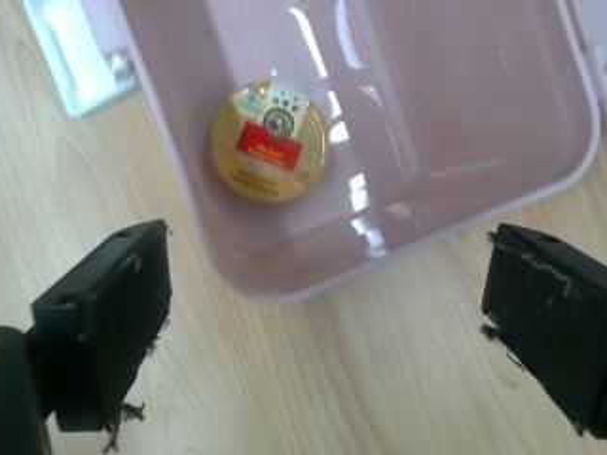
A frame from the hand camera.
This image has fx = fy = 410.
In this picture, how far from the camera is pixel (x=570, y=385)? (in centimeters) Pixel (x=570, y=385) lies at roughly 7.4cm from the camera.
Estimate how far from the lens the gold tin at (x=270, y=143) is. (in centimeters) Looking through the camera, the gold tin at (x=270, y=143) is about 22.9cm away.
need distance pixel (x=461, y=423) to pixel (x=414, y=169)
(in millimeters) The distance separating pixel (x=461, y=423) and pixel (x=414, y=169) is roughly 182mm.
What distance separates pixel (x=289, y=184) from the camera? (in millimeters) Measured from the camera, pixel (x=289, y=184) is 234mm away.
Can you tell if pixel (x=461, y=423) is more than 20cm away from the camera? yes
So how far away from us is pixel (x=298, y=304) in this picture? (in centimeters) The distance between the lens and pixel (x=298, y=304) is 26.7cm.
